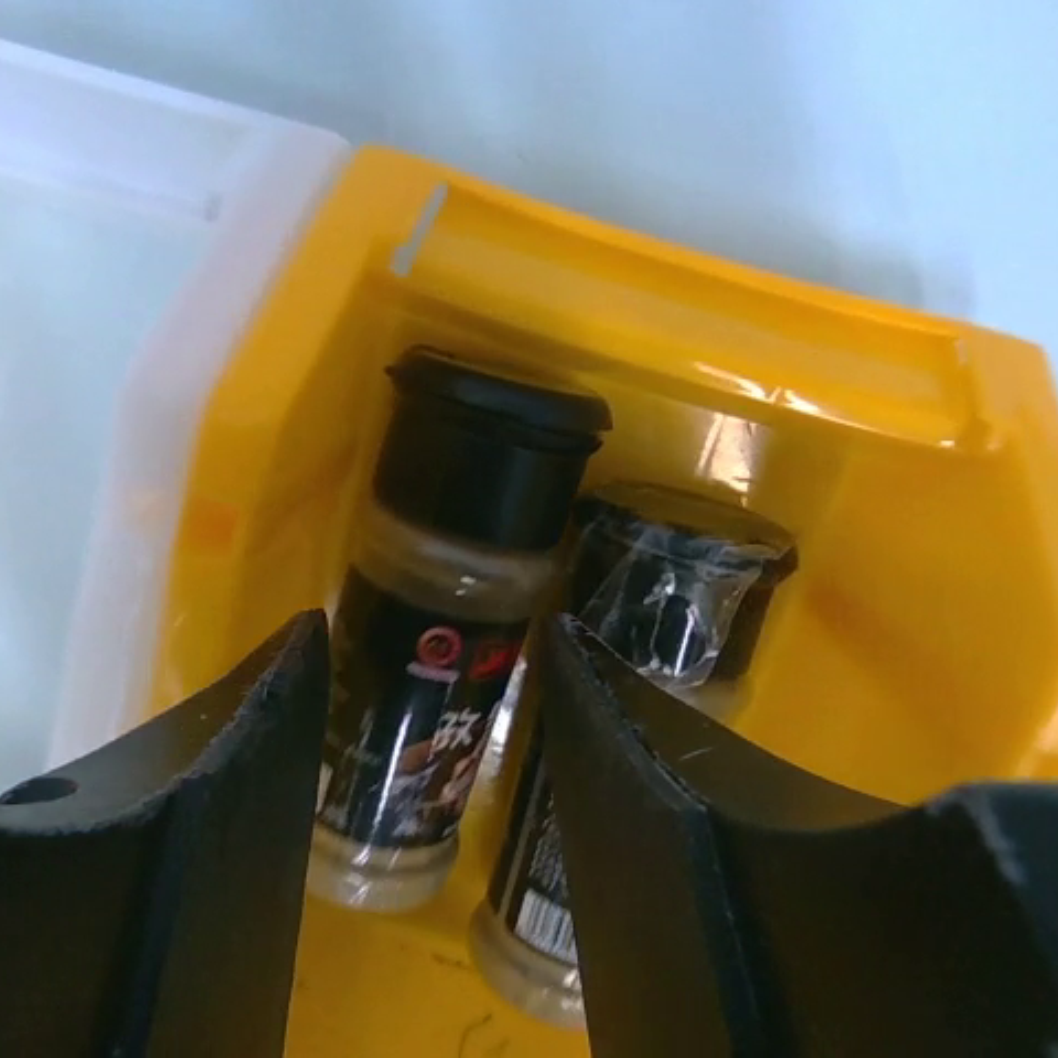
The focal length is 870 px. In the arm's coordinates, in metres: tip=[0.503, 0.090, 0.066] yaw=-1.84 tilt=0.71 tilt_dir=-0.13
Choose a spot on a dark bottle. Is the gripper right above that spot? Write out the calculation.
Dark bottle: pixel (486, 446)
Where the gripper would land: (433, 632)
Offset right in the picture ≈ 0.009 m
Offset up in the picture ≈ 0.032 m
Picture right, in the arm's axes = (cos(yaw), sin(yaw)) = (cos(-1.84), sin(-1.84)) = (-0.266, -0.964)
Picture up, in the arm's axes = (-sin(yaw), cos(yaw)) = (0.964, -0.266)
Move = offset right × picture right + offset up × picture up = 0.009 × (-0.266, -0.964) + 0.032 × (0.964, -0.266) = (0.028, -0.017) m
Goal = tip + move = (0.503, 0.090) + (0.028, -0.017) = (0.531, 0.073) m
Distance to move = √(0.028² + (-0.017)²) = 0.033 m
Lined up (within 0.02 m)? 0.033 ≥ 0.02, so no
